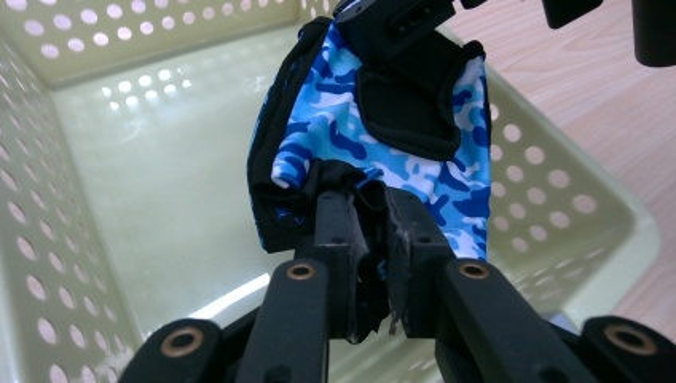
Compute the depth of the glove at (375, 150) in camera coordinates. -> 10.6 cm
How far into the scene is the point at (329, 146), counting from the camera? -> 9.9 cm
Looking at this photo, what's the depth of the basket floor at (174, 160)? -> 21.5 cm
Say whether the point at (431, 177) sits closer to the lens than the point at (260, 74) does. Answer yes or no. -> yes
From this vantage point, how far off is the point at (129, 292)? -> 17.3 cm
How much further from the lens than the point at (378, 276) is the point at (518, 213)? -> 9.6 cm
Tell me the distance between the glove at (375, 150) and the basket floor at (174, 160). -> 15.8 cm
